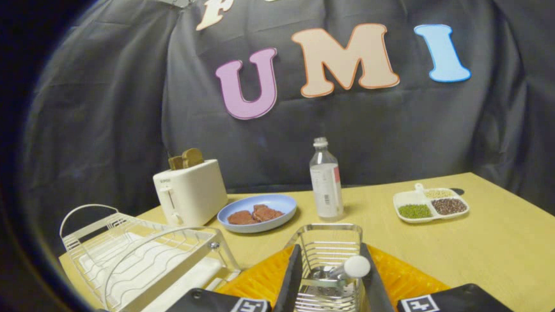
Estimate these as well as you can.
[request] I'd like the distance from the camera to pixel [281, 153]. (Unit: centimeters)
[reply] roughly 79.5 cm
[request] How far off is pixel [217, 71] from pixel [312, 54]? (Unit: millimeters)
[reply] roughly 428 mm
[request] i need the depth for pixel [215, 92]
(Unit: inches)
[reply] roughly 34.2 in
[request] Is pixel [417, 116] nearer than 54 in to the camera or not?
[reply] yes
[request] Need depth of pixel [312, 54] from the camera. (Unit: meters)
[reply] roughly 0.689 m
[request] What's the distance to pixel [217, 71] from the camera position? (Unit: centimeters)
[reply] roughly 85.3 cm
